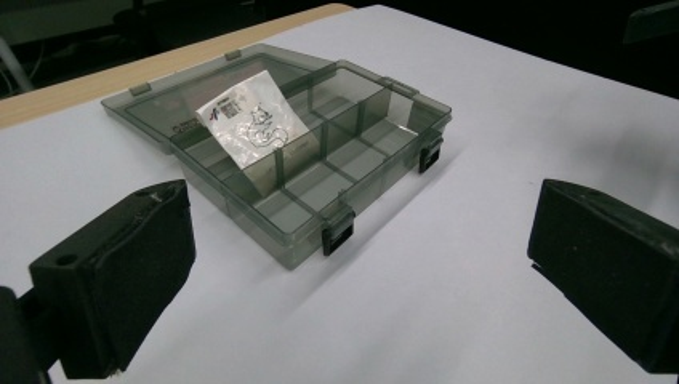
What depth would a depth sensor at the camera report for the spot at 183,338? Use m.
About 0.192 m.
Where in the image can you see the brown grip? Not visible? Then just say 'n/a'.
n/a
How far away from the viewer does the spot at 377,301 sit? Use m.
About 0.216 m.
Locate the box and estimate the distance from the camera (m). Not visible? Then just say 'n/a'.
377,192, 0.270 m
